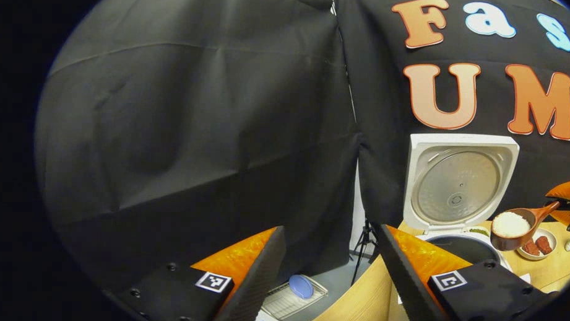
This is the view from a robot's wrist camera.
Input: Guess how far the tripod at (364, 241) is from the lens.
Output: about 118.4 centimetres
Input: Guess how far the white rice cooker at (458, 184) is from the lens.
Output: about 27.5 centimetres
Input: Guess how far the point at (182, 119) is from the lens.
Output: about 43.0 centimetres
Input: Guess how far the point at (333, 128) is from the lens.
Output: about 84.9 centimetres
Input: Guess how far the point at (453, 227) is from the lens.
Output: about 30.9 centimetres
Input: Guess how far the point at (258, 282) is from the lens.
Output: about 9.0 centimetres
